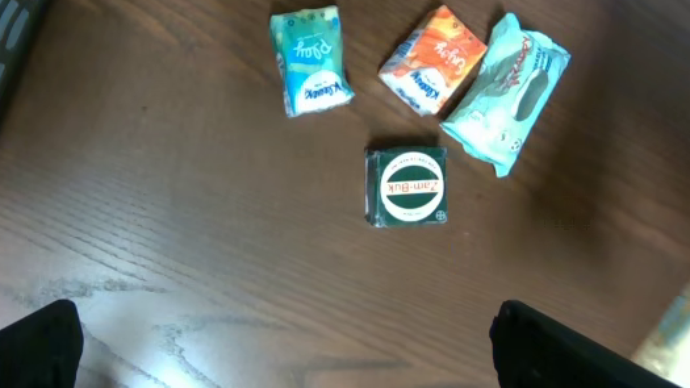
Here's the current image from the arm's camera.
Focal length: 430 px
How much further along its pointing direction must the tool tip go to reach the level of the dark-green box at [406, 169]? 23.7 centimetres
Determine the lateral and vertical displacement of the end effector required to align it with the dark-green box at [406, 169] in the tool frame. right: 9.8 centimetres / down: 7.3 centimetres
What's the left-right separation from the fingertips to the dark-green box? right: 9.8 centimetres
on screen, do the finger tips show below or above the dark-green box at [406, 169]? below
